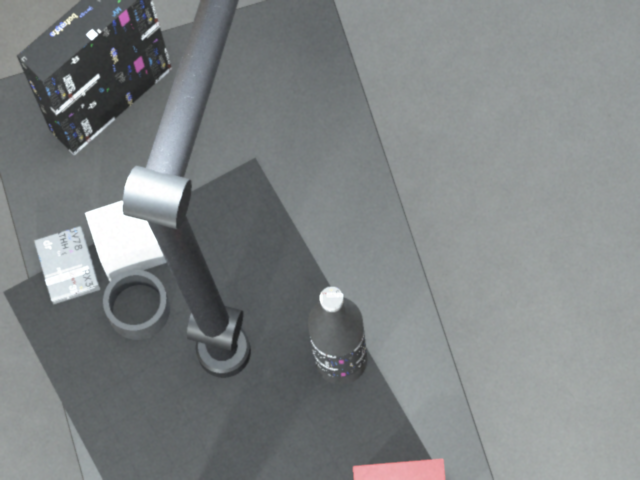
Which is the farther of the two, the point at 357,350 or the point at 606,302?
the point at 606,302

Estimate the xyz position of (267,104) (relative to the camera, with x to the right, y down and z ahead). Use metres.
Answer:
(-0.079, -0.205, 3.462)

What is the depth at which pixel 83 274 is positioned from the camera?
3.360m

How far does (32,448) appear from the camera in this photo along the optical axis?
416.8 centimetres

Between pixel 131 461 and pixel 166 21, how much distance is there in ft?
4.454

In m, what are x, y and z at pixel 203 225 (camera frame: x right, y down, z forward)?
(-0.173, -0.022, 3.402)

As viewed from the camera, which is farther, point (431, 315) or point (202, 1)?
point (431, 315)

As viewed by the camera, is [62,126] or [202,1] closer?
[202,1]

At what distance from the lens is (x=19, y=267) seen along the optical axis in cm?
428.2

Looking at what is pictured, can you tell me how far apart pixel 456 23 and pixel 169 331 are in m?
1.275

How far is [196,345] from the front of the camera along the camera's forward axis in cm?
330.9

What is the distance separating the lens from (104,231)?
3.306m

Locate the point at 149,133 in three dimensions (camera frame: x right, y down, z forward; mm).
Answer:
(-257, -161, 3456)

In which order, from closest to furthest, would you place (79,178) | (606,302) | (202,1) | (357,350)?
(202,1) → (357,350) → (79,178) → (606,302)

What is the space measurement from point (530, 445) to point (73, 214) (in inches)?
43.42

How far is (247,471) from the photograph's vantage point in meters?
3.278

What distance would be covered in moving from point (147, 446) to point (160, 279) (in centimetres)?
25.3

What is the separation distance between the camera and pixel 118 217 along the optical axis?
3312 millimetres

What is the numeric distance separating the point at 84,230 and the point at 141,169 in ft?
2.679

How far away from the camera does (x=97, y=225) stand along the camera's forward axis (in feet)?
10.858

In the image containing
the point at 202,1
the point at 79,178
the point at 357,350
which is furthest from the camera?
the point at 79,178

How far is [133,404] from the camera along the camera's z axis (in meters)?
3.319

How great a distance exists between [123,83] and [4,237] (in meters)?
0.986
